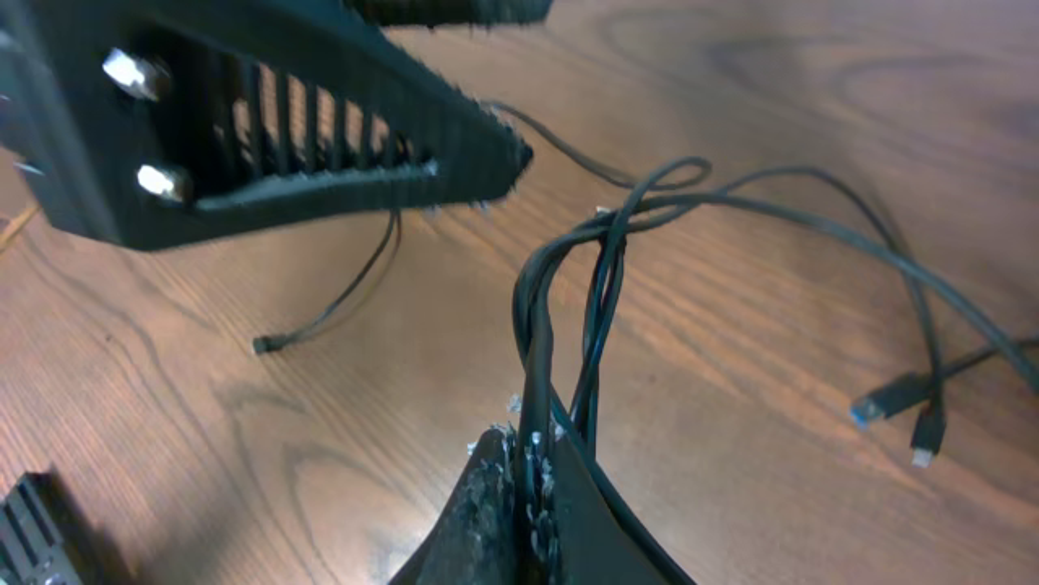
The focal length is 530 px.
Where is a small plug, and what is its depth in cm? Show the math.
Location: (896, 397)
Edge pixels: (853, 416), (927, 382)
Apparent size = sqrt((927 - 853)^2 + (416 - 382)^2) = 81 px
Actual size: about 4.5 cm
Depth = focal length * actual size / apparent size = 530 * 4.5 / 81 = 29.4 cm
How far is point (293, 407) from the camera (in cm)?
44.2
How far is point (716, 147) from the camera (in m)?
0.400
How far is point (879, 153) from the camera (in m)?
0.357
